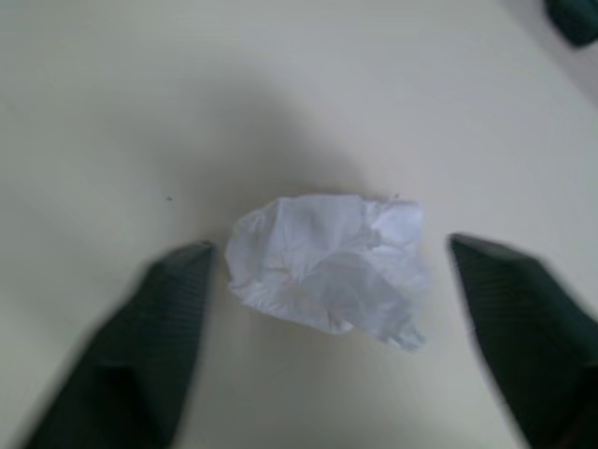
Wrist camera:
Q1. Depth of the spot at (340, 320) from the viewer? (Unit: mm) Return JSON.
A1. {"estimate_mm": 104}

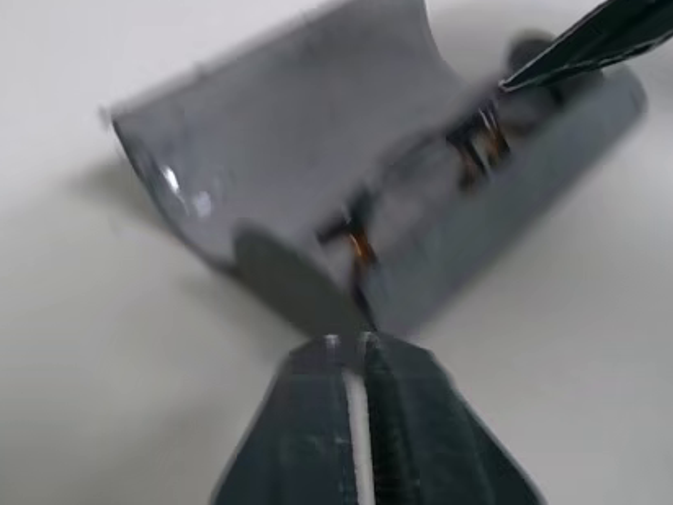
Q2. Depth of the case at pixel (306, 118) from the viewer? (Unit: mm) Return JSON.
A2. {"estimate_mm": 245}

